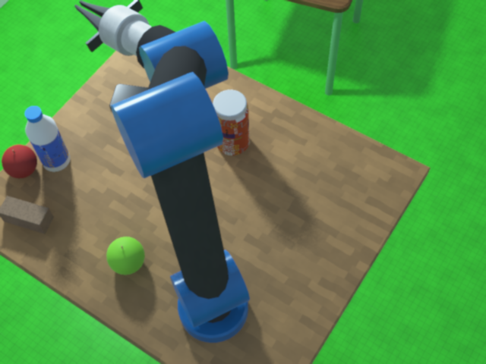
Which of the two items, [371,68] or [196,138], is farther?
[371,68]

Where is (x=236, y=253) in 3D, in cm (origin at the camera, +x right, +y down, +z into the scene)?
(-1.2, 13.6, 132.0)

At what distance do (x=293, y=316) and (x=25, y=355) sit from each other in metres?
1.196

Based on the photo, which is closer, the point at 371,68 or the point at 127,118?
the point at 127,118

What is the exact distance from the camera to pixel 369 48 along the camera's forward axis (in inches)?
106.52

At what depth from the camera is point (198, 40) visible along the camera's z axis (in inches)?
39.81

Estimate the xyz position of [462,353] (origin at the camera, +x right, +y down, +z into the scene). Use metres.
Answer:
(0.661, 0.519, 2.097)

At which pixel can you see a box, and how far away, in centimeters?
(26, 214), 133.0 centimeters

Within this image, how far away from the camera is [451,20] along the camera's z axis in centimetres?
276.6

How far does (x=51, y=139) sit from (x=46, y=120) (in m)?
0.038

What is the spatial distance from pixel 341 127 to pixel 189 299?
54.1cm

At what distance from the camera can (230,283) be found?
1136 mm

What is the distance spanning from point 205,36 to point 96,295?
21.54 inches

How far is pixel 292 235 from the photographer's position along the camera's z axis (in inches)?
52.60

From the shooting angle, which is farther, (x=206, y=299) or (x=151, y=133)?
(x=206, y=299)

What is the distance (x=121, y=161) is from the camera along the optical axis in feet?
4.700

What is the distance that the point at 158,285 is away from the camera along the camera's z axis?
1.292m

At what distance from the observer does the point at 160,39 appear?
1.023 meters
